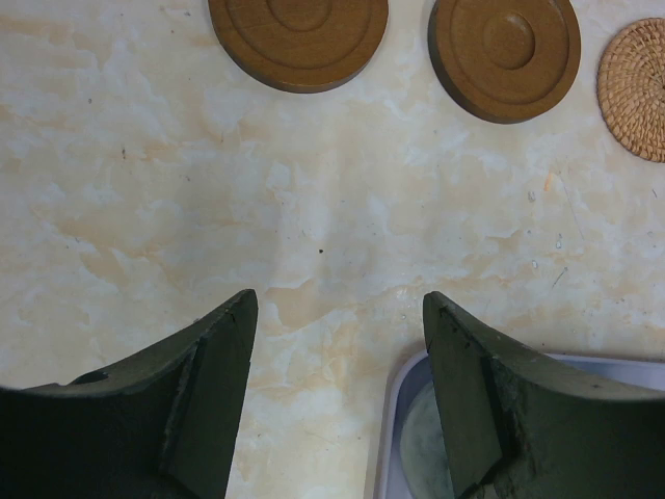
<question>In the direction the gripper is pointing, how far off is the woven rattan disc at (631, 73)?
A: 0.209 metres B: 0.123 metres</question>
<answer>A</answer>
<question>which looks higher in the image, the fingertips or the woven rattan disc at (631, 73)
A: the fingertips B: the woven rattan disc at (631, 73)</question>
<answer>B</answer>
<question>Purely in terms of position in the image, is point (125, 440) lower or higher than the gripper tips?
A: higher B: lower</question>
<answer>B</answer>
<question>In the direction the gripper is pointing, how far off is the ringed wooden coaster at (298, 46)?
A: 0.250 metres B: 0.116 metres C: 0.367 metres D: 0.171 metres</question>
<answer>D</answer>
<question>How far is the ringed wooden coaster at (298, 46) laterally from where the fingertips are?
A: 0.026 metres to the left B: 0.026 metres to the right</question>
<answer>A</answer>
